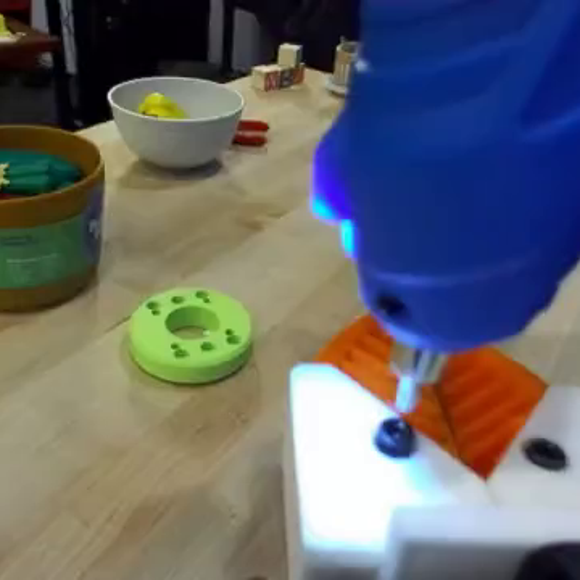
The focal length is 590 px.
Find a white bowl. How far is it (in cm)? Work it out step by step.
Position in the image: (179, 144)
Opposite edges: (116, 123), (237, 123)
Apparent size = 237 - 116 = 121 px
Real size ≈ 12.8 cm
Distance from the camera = focal length · real size / apparent size = 590 · 12.8 / 121 = 62.4 cm
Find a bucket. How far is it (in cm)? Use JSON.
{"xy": [12, 247], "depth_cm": 40.1}
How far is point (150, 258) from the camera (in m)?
0.519
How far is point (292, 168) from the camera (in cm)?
70.1
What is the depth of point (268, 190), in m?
0.647
